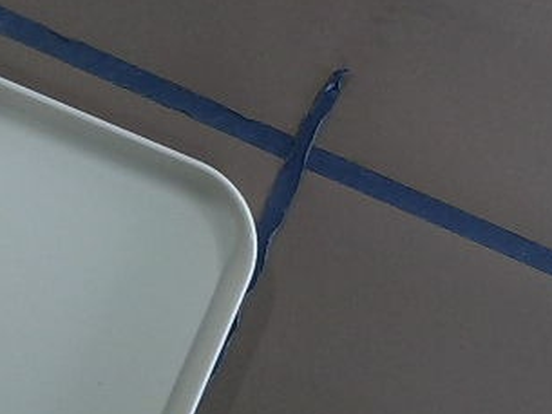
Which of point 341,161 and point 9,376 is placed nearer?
point 9,376

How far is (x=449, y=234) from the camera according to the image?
33.7 centimetres

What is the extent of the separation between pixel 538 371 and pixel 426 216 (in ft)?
0.26

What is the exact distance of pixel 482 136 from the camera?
343 millimetres

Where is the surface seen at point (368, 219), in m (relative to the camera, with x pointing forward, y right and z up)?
(0.335, 0.037, -0.005)

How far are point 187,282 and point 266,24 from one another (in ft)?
0.36

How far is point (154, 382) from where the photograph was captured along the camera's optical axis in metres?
0.32

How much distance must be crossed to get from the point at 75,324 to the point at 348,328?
10.3cm

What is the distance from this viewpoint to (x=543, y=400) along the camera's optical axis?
0.33m

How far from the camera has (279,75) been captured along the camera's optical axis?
0.34 metres

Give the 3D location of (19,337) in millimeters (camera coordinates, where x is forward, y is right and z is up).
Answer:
(317, -94, -48)

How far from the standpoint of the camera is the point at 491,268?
0.34m

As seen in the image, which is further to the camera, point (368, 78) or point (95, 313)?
point (368, 78)

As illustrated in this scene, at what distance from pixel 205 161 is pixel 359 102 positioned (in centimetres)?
6.7

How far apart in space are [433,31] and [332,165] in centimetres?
7.2

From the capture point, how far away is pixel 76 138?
12.84 inches

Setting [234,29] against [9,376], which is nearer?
[9,376]

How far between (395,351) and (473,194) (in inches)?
2.82

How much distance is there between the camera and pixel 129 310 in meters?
0.32

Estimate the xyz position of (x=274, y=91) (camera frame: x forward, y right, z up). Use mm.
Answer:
(338, -1, 46)

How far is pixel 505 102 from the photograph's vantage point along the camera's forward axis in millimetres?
346
